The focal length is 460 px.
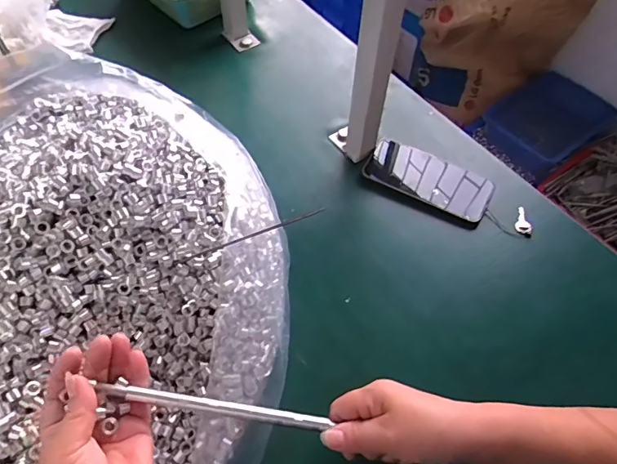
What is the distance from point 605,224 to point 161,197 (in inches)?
50.83

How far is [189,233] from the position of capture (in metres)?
0.448

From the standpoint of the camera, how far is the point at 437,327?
0.493 m

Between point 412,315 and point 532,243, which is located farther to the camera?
point 532,243

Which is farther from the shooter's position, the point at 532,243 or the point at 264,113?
the point at 264,113

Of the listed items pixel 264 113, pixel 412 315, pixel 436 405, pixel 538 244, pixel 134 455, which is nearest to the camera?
pixel 134 455

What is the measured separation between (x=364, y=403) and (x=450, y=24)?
114.5 cm

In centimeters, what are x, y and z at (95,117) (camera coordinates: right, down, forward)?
(-25.6, -13.7, 54.6)

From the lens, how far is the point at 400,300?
1.631 feet

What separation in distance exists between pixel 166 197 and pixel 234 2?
391mm

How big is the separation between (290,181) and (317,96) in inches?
5.71

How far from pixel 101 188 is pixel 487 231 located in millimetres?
438

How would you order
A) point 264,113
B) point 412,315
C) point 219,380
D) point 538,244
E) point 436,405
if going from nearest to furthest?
1. point 436,405
2. point 219,380
3. point 412,315
4. point 538,244
5. point 264,113

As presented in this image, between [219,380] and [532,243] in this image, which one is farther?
[532,243]

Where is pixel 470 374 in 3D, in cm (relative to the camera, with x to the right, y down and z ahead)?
(17.3, 15.2, 48.8)

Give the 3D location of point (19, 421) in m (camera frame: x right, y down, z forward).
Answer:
(-0.246, 0.161, 0.387)

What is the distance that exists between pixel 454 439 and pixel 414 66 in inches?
53.74

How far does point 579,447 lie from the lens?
369mm

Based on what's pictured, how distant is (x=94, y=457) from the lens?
1.061 feet

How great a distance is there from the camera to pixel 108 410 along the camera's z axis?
0.360 m

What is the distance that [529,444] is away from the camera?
1.214ft

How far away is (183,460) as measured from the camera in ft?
1.347

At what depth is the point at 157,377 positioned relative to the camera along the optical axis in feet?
1.444
